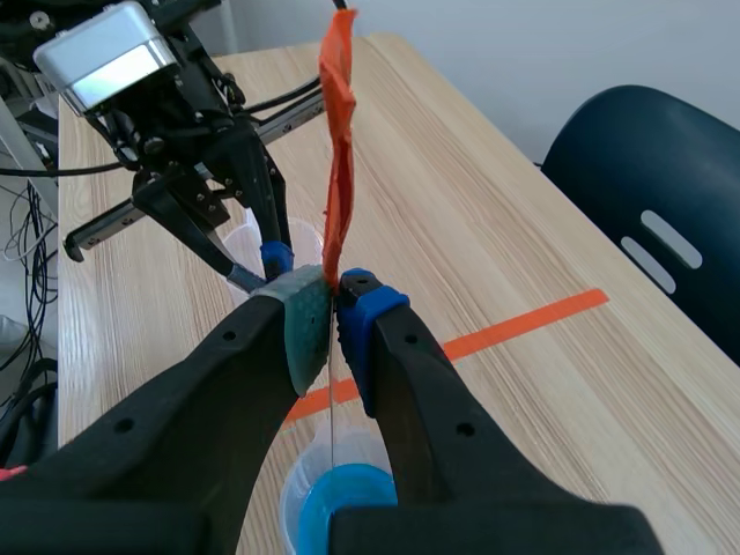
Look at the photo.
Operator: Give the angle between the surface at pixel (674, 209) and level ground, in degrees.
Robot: about 81 deg
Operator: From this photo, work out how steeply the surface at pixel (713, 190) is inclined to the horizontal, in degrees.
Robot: about 61 deg
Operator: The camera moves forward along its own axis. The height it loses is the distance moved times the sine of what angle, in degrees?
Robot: about 51 deg
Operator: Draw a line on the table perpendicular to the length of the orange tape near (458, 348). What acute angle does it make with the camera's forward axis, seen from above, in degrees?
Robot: about 22 deg
